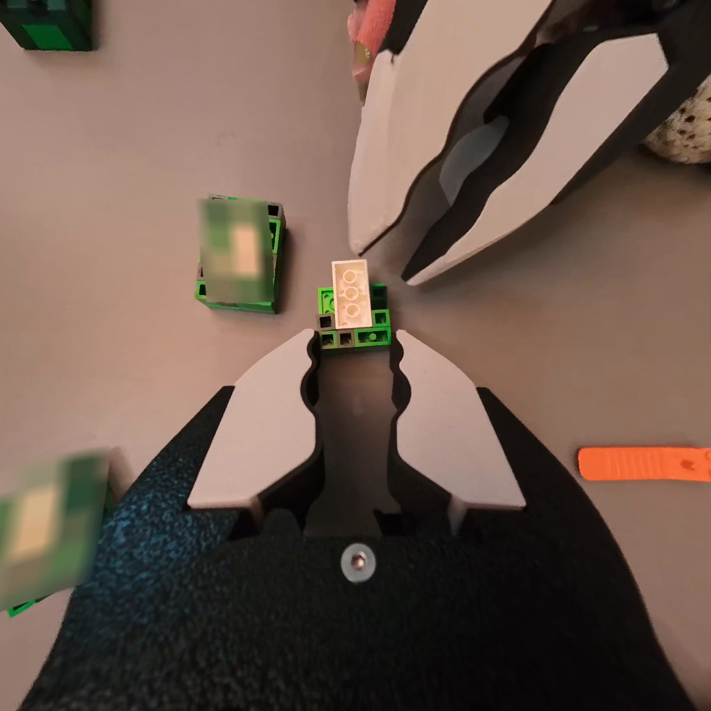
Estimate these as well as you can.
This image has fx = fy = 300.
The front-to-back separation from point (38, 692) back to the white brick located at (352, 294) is 95 millimeters.
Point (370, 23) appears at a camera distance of 80 millimeters.
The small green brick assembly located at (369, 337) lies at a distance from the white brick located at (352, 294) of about 21 millimeters.
